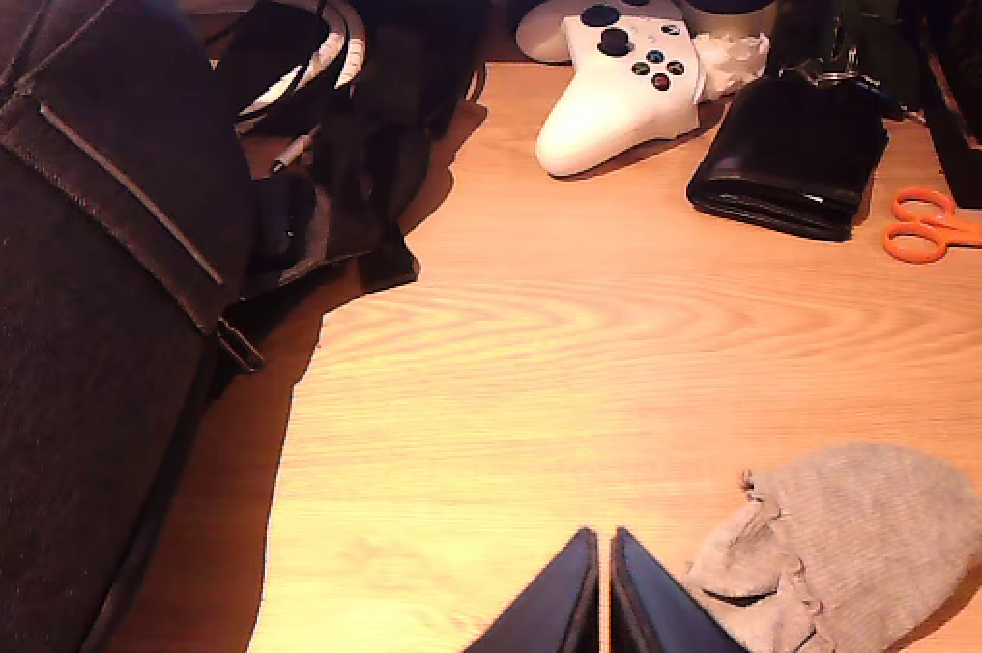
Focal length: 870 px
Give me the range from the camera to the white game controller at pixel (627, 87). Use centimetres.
50 centimetres.
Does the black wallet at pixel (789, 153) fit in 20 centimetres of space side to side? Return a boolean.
True
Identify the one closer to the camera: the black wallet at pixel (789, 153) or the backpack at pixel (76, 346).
The backpack.
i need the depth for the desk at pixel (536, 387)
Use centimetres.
42 centimetres.
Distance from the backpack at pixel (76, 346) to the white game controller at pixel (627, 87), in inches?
13 inches.
